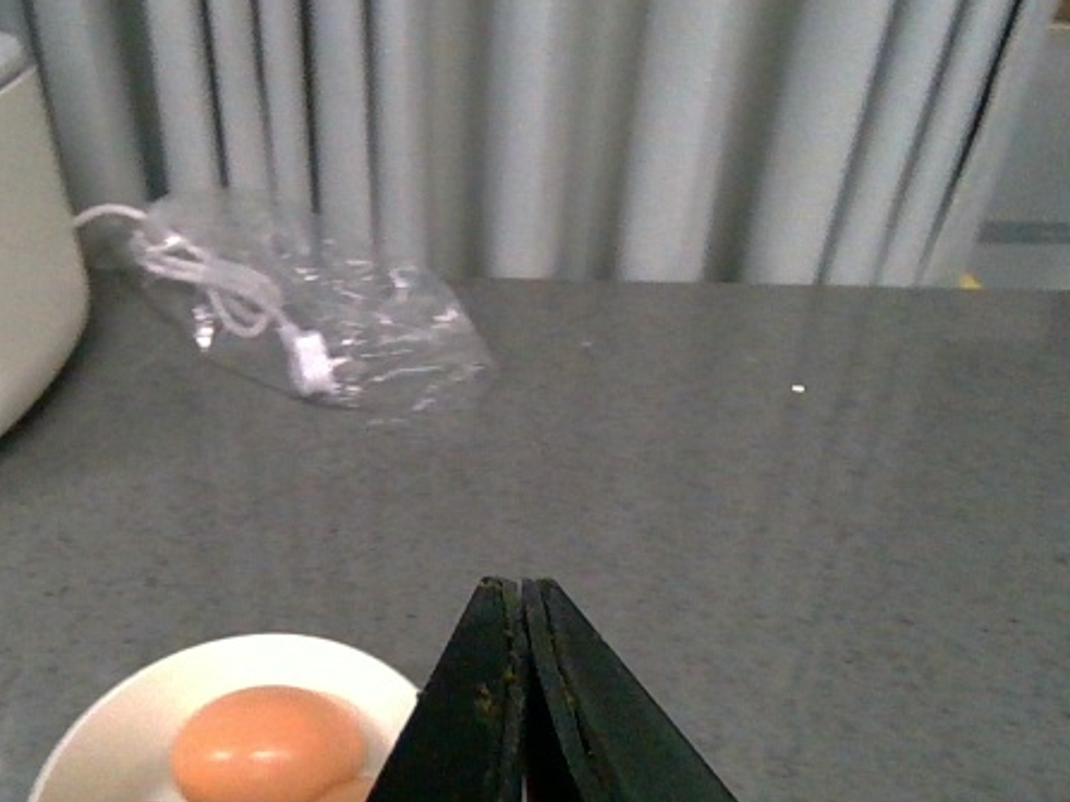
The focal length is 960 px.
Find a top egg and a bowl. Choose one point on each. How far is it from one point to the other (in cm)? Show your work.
Top egg: at (264, 750), depth ≈ 27.6 cm
Bowl: at (106, 764), depth ≈ 27.6 cm
Gap across the image ≈ 4.6 cm
Depth gap = 27.6 − 27.6 = 0.0 cm
Distance = √(gap across the image² + depth gap²) = √(4.6² + 0.0²) = 4.6 cm
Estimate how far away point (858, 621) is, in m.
0.372
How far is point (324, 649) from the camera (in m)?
0.300
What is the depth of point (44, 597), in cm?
38.2
